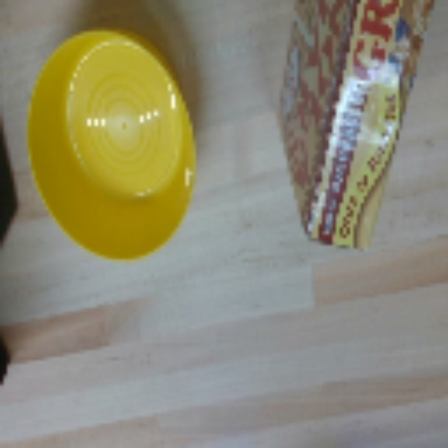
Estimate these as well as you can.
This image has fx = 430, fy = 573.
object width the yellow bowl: 124 mm
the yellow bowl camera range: 353 mm
